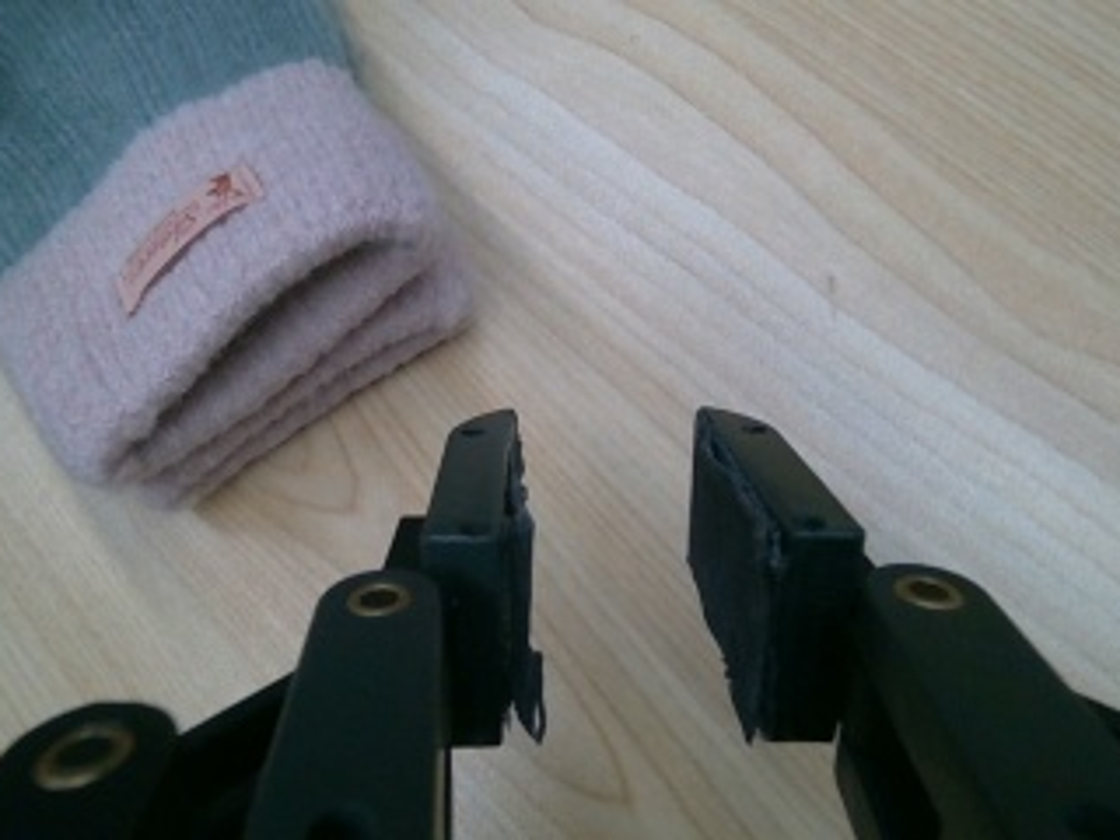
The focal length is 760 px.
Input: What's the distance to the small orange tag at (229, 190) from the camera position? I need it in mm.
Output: About 131mm from the camera.
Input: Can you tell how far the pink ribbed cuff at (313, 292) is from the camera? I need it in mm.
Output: The camera is 134mm from the pink ribbed cuff at (313, 292).
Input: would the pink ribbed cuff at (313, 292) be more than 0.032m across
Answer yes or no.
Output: yes
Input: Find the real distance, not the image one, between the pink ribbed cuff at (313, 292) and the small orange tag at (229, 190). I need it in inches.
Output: Just about 0.9in.
